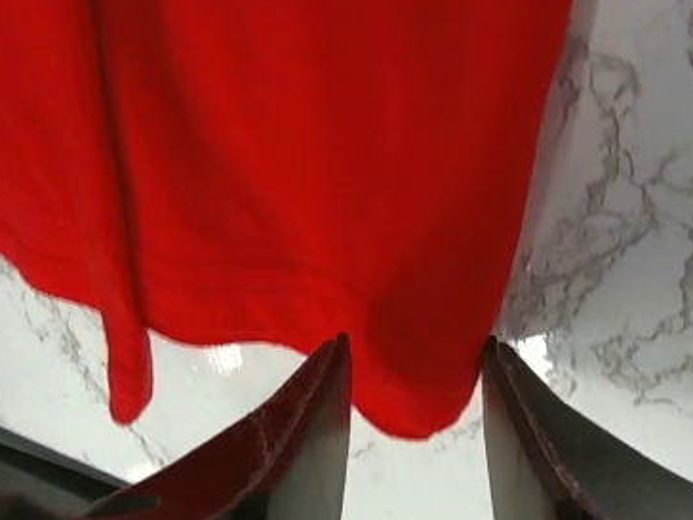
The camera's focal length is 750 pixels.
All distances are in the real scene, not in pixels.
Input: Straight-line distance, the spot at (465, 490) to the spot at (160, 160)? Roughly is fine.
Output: About 11 cm.
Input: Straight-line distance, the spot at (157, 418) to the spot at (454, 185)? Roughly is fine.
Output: About 17 cm.
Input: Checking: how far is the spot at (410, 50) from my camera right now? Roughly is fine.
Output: About 12 cm.
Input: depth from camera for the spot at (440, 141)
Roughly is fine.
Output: About 13 cm.
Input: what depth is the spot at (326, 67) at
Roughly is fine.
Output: About 13 cm.
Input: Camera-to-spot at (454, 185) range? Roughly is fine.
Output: About 13 cm.
